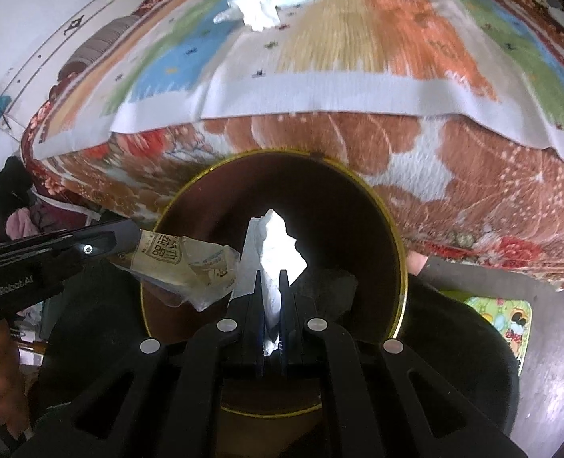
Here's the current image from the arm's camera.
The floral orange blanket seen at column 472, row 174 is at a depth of 16.6 cm.
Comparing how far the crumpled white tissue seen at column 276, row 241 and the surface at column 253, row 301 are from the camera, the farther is the crumpled white tissue seen at column 276, row 241.
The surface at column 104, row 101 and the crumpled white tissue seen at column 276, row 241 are 42.4 cm apart.
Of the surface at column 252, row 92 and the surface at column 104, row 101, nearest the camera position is the surface at column 252, row 92.
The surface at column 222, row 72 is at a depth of 21.6 cm.
